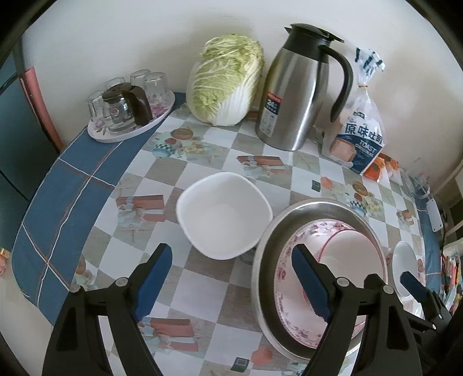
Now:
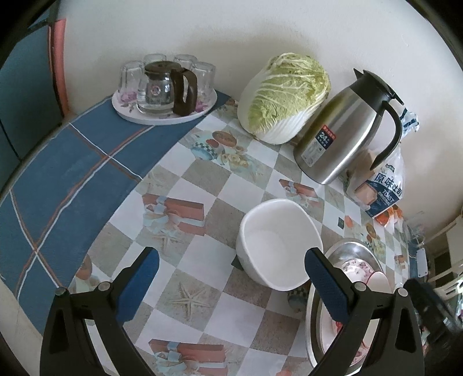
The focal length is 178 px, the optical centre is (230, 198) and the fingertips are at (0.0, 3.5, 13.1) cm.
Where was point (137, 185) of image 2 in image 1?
[111, 192]
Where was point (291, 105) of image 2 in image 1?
[226, 84]
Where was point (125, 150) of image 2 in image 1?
[102, 167]
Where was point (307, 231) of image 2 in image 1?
[253, 198]
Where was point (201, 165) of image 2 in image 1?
[160, 163]
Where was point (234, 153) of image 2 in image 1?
[191, 144]
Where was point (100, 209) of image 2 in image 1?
[87, 218]
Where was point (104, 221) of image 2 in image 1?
[90, 226]
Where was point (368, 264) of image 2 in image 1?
[346, 224]
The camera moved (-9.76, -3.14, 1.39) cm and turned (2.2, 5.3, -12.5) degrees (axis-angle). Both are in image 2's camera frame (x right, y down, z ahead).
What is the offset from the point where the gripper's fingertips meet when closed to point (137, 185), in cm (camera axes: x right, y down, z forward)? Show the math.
In image 1: (111, 192)
Lens distortion: too large to triangulate
Depth by eye: about 24.5 cm
Right of the camera: about -14.3 cm
Down from the camera: about -2.0 cm
From the fingertips = (right, down, depth) - fingertips = (-14.3, -2.0, 24.5) - (0.0, 3.5, 13.1) = (-14.3, -5.5, 11.4) cm
Between the fingers? no
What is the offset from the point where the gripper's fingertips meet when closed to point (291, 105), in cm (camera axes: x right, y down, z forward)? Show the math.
In image 1: (226, 84)
Lens distortion: too large to triangulate
Depth by eye: about 26.8 cm
Right of the camera: about 10.7 cm
Down from the camera: about -16.3 cm
From the fingertips = (right, down, depth) - fingertips = (10.7, -16.3, 26.8) - (0.0, 3.5, 13.1) = (10.7, -19.8, 13.7) cm
Between the fingers? no
